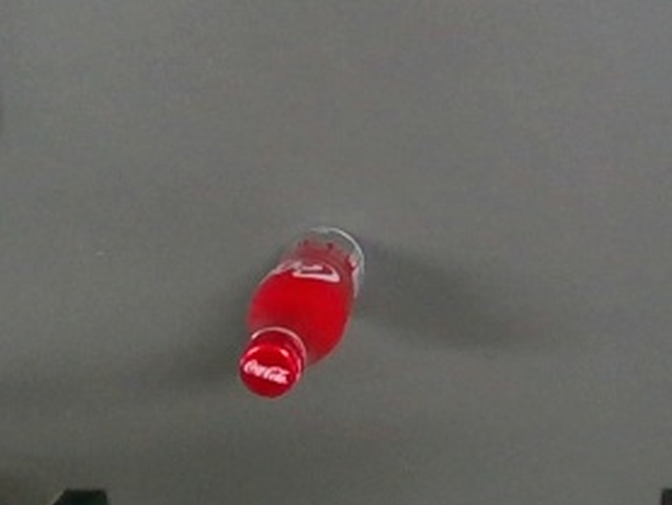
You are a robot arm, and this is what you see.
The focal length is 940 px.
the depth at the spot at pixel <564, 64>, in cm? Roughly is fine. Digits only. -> 58
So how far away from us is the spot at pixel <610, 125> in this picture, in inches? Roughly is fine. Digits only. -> 23
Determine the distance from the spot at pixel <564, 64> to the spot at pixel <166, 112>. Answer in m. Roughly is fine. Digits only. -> 0.26
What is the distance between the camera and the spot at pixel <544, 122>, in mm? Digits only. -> 592
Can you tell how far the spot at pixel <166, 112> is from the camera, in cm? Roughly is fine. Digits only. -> 61
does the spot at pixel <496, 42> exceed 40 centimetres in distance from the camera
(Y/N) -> Y
